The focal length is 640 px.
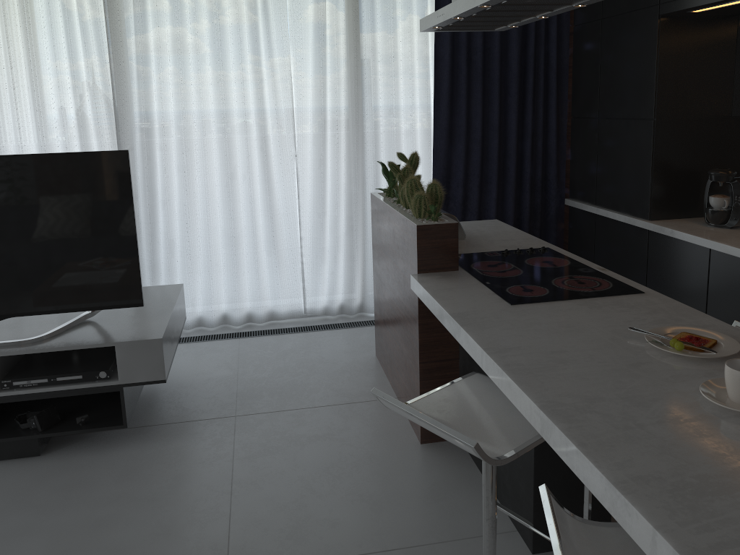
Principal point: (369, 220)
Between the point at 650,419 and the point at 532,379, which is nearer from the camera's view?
the point at 650,419

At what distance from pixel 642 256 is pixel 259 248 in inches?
93.7

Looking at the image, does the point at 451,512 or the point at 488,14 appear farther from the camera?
the point at 488,14

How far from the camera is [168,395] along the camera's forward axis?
3306 mm

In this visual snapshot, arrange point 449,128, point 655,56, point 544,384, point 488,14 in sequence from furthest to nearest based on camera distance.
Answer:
point 449,128 > point 655,56 > point 488,14 > point 544,384

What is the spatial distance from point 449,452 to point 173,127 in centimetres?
263

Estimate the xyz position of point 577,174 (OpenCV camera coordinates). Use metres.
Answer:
(1.41, -0.31, 4.33)

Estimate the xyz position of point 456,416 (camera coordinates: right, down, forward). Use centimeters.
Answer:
(23, 52, 168)

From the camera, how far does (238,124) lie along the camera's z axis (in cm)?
413

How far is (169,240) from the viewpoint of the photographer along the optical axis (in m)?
4.13

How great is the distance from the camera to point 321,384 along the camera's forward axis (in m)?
3.38

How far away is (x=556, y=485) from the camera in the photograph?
204 cm

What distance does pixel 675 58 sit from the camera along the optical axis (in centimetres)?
343

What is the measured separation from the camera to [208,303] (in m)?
4.25

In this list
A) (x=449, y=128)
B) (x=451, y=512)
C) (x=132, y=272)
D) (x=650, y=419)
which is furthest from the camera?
(x=449, y=128)

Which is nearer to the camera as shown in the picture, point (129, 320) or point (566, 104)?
point (129, 320)

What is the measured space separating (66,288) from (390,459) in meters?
1.58

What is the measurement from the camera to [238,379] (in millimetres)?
3483

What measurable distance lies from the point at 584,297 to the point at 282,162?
8.02ft

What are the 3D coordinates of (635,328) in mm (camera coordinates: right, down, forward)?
(776, 315, 1866)

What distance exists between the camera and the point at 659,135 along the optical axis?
138 inches

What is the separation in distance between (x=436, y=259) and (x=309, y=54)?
81.3 inches

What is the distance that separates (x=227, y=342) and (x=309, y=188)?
3.71 feet
